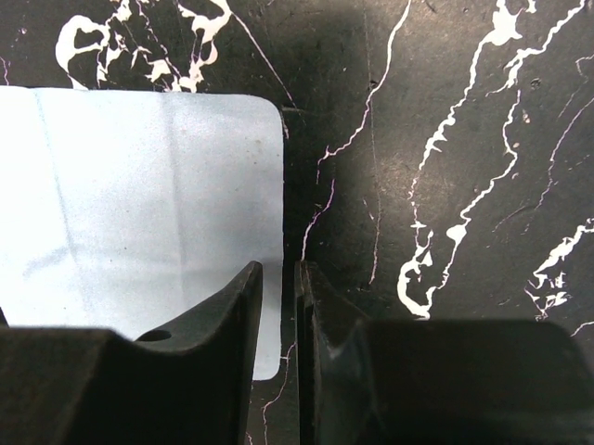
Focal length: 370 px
From where the picture was taken, the light blue cloth near 138,205 is about 14.5 cm away.
The point at 70,205 appears at a camera distance of 14.8 cm.
From where the picture was taken, the point at 271,120 is about 12.6 cm away.
The image puts the point at 307,247 at a depth of 14.7 cm.
Of the point at 240,198 and the point at 317,71, the lower depth value goes to the point at 317,71.
The 3D distance between the light blue cloth near 138,205 and the point at 307,247 comes to 7.0 cm.
Measured from the camera, the point at 442,225 is 13.8 cm away.
